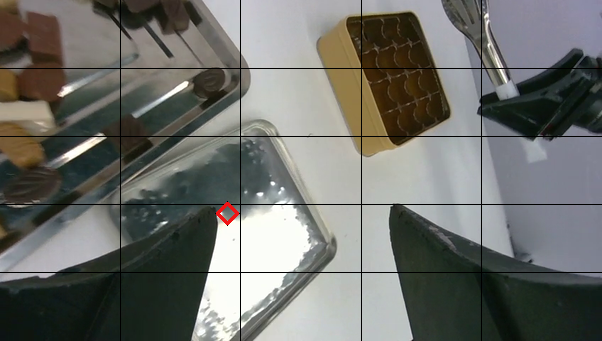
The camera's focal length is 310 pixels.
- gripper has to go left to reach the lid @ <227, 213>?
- Yes
